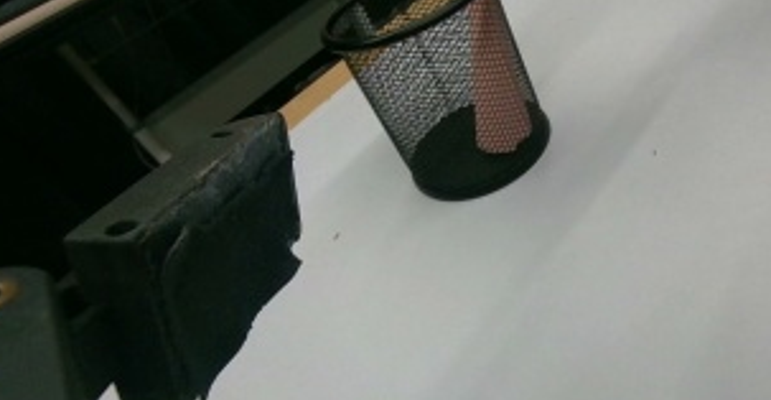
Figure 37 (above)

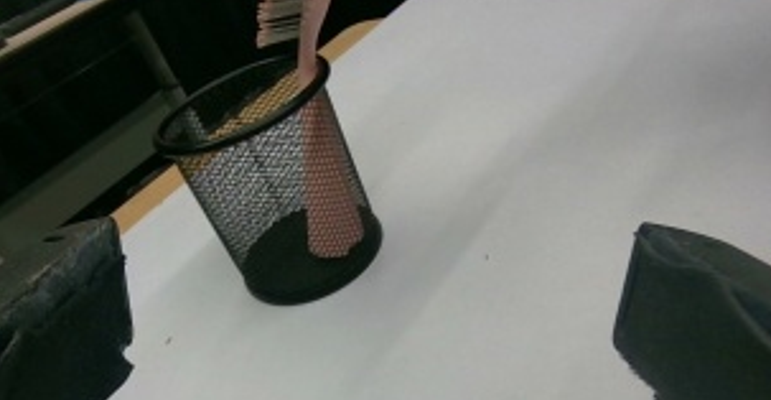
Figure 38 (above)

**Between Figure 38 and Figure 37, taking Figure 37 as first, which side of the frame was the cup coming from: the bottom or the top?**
the top

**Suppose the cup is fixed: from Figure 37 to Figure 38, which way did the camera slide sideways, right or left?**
right

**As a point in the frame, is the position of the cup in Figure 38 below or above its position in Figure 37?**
below

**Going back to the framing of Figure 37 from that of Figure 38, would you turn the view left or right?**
left

